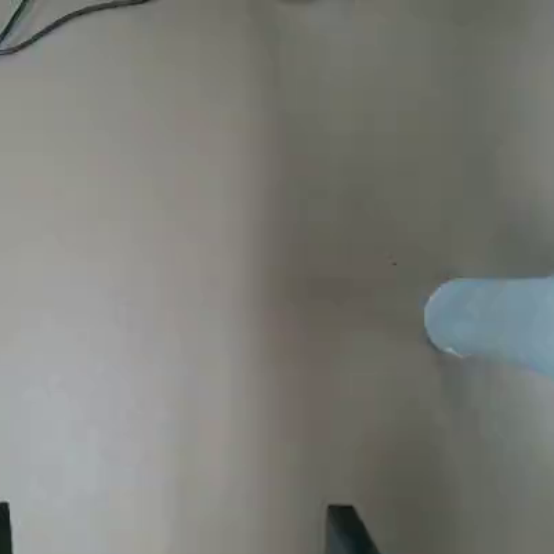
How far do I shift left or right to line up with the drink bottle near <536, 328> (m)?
Close to 0.263 m right.
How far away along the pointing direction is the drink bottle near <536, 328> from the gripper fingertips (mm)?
Roughly 263 mm.
